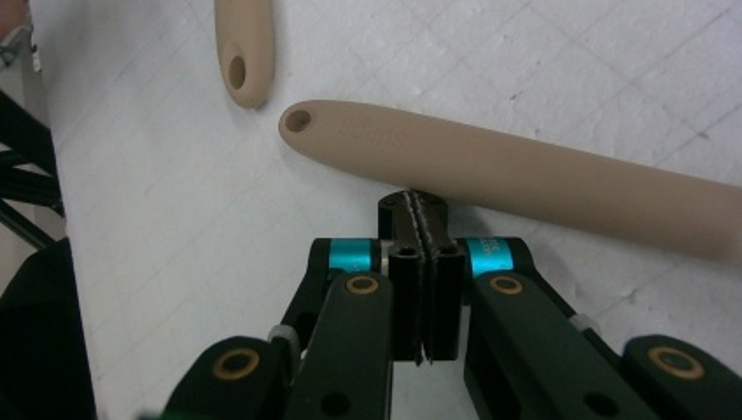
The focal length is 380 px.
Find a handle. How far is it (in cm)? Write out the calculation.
Location: (525, 175)
Edge pixels: (506, 213), (523, 139)
Span in the image = √((523 − 506)² + (213 − 139)²) = 76 px
Real span ≈ 1.9 cm
Distance from the camera = focal length × real span ÷ span in the image = 380 × 1.9 ÷ 76 = 9.5 cm
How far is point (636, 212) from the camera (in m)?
0.082
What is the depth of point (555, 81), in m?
0.103
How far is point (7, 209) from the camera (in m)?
1.251
